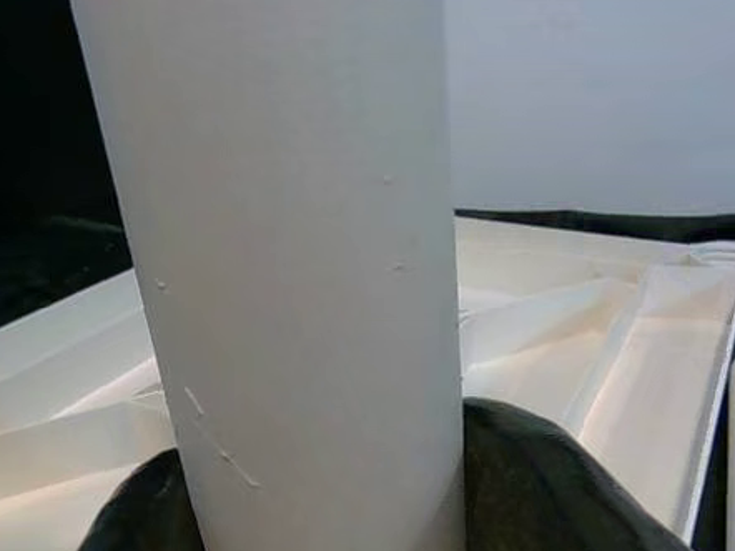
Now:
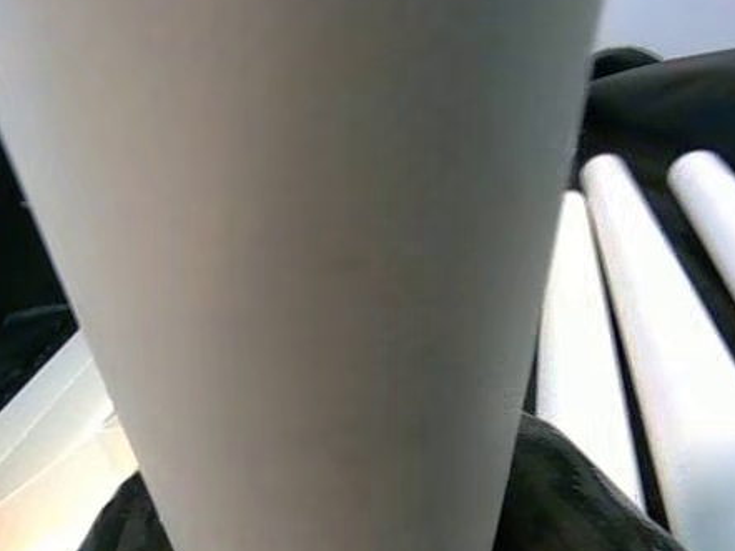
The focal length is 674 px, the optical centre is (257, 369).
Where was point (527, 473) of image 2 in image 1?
on the gripper
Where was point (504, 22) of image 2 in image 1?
out of view
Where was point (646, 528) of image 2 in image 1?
on the gripper
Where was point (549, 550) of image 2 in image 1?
on the gripper
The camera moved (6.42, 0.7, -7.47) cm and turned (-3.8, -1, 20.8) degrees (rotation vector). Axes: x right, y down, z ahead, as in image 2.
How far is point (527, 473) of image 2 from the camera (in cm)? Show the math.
Match in image 1: it moves with the camera, so can't triangulate
Depth by eye ≈ 6.8 cm
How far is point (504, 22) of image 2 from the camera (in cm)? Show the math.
Match in image 1: out of view, so can't triangulate
Depth by eye ≈ 4.4 cm
